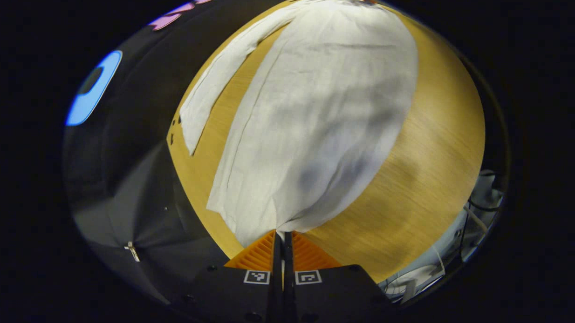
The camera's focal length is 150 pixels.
> Give me the range from the camera to the spot at (x=180, y=191). In cm, please.
53.8cm
> Give me the range from the camera to the spot at (x=175, y=206). In cm, please.
49.3cm
> Give me the range from the camera to the spot at (x=183, y=246). In cm, please.
40.2cm
> Give me the range from the camera to the spot at (x=174, y=106). In cm, please.
43.5cm
> Give me the range from the camera to the spot at (x=390, y=198). In cm, please.
9.1cm
> Give me the range from the camera to the spot at (x=302, y=210). In cm, please.
12.0cm
